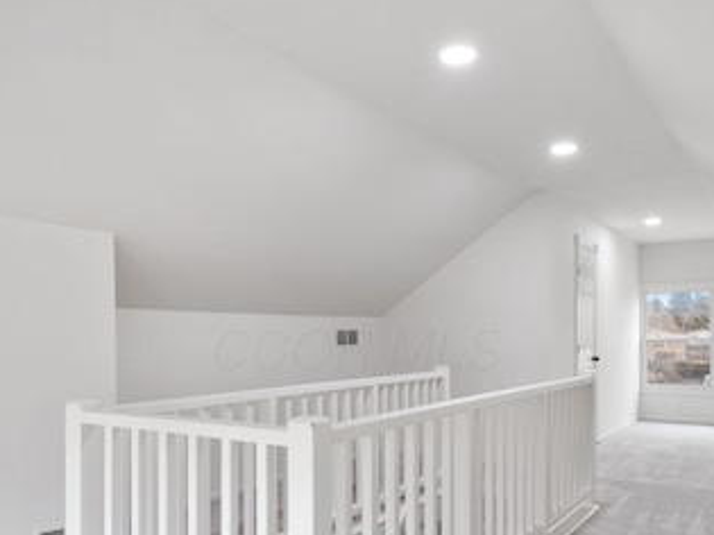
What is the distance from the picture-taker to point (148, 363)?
366cm

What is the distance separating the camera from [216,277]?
3.82 meters

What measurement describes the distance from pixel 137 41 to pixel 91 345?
1379mm

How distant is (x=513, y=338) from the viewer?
516 centimetres

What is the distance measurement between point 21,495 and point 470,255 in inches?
149

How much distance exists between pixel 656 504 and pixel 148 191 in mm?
3405

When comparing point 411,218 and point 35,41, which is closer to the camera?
point 35,41

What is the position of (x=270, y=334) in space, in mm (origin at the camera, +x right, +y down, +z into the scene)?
(-600, 485, 4505)

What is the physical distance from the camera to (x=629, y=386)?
7.31 meters

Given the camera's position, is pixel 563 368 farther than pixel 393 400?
Yes

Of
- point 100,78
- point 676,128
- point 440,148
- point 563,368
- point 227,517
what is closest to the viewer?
point 227,517

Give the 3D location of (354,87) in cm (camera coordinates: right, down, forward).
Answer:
(-1, -79, 308)

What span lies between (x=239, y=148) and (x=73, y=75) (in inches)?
34.4

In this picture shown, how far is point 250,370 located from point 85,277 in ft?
5.23

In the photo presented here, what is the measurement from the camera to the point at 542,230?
5.19m

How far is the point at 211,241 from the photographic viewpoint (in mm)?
3547

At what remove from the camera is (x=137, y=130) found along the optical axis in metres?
2.66

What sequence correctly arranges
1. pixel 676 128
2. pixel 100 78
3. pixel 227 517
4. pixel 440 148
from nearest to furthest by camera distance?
1. pixel 227 517
2. pixel 100 78
3. pixel 676 128
4. pixel 440 148

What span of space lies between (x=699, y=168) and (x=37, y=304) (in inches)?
151

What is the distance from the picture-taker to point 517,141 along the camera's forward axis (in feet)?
12.8

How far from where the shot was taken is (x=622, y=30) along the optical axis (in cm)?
239

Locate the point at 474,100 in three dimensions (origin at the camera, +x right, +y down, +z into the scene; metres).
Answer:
(0.56, -0.78, 3.26)
